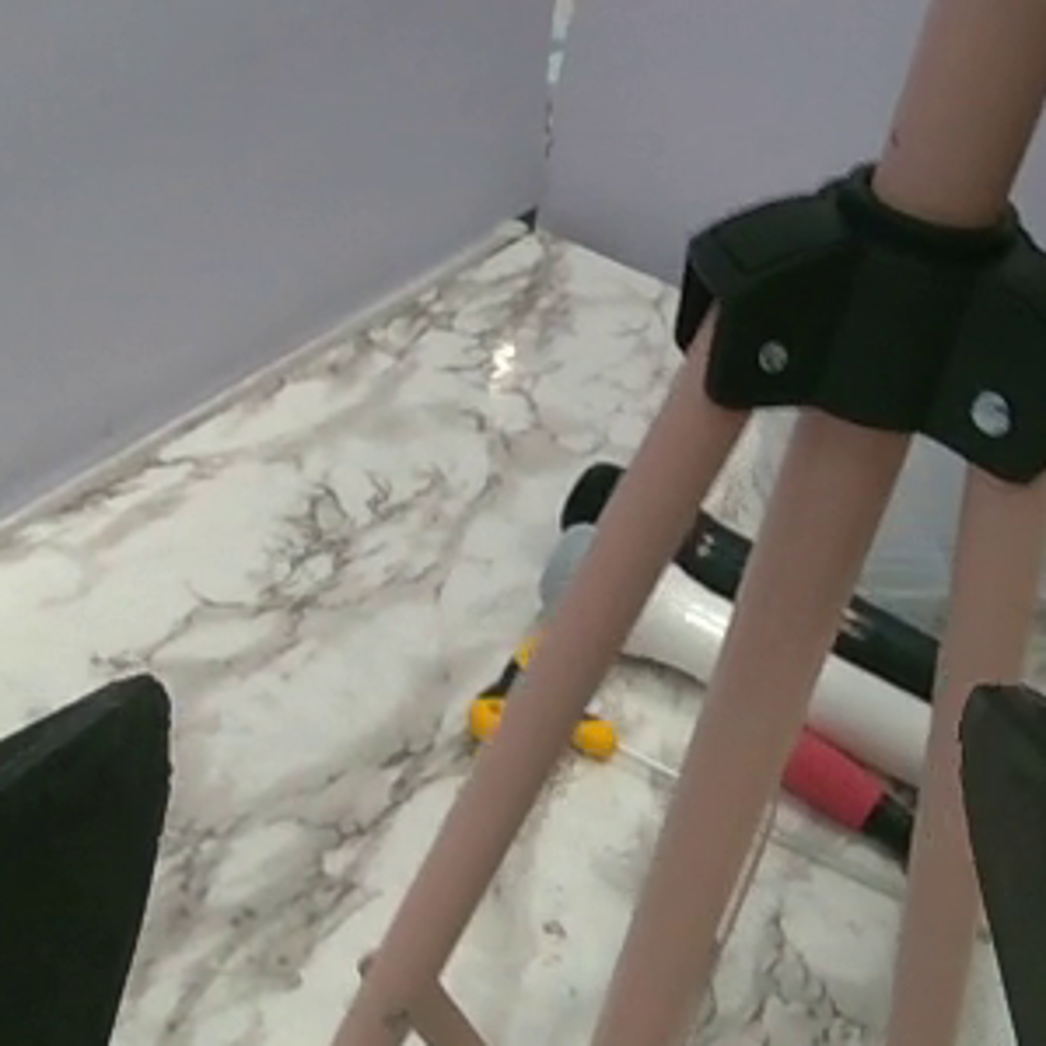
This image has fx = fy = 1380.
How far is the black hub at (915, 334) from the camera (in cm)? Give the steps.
Actual size ~ 3.0 cm
Opposite edges: (889, 433), (944, 227)
Size in pixels = sqrt((944 - 889)**2 + (433 - 227)**2) = 213 px
Depth = focal length * actual size / size in pixels = 1380 * 3.0 / 213 = 19.4 cm
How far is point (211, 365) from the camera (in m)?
0.68
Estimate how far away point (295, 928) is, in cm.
45.2
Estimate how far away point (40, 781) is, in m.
0.12
